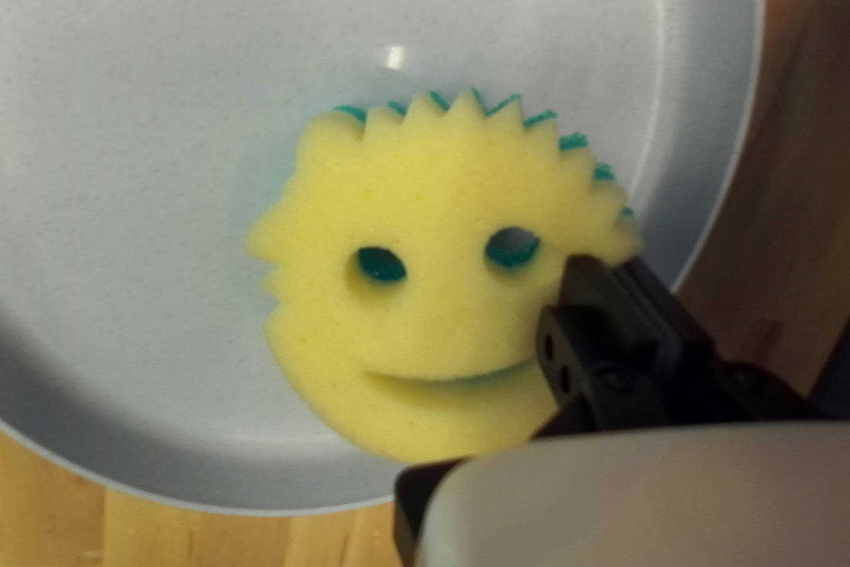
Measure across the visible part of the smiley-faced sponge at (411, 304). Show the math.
Actual span ≈ 9.8 cm
Edge pixels: (343, 436), (519, 97)
Span in pixels = √((519 - 343)² + (436 - 97)²) = 382 px
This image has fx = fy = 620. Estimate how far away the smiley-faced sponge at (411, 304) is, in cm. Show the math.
Depth = focal length · actual span / span in pixels = 620 · 9.8 / 382 = 15.9 cm
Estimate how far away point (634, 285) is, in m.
0.134
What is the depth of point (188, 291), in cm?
19.8
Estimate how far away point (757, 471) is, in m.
0.073
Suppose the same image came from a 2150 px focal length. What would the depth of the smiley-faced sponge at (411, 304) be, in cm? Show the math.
Depth = focal length · actual span / span in pixels = 2150 · 9.8 / 382 = 55.2 cm
